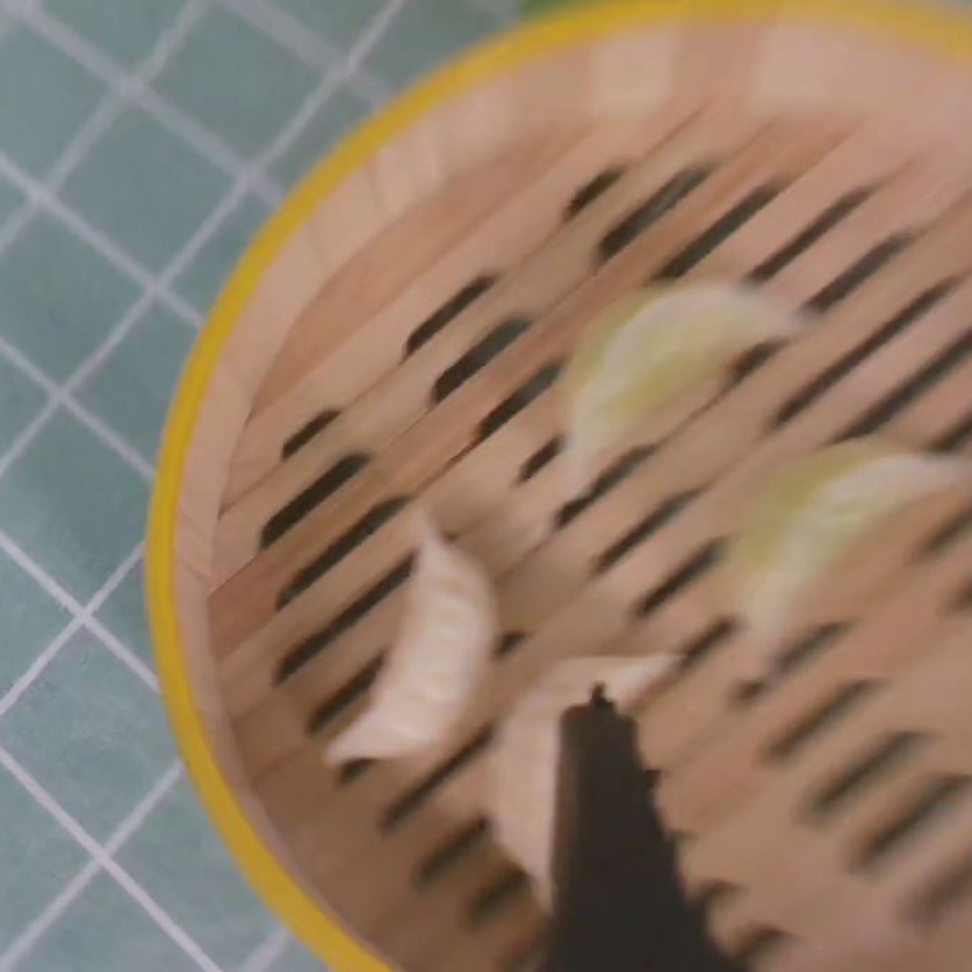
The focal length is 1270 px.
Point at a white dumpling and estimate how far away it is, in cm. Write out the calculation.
Position in the image: (434, 668)
Opposite edges: (389, 757), (462, 553)
Size in the image = sqrt((462 - 389)^2 + (757 - 553)^2) = 217 px
True size: about 4.4 cm
Distance from the camera = focal length * true size / size in the image = 1270 * 4.4 / 217 = 25.8 cm
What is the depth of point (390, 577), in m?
0.273
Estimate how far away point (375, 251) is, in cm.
28.2
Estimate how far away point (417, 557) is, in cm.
26.7
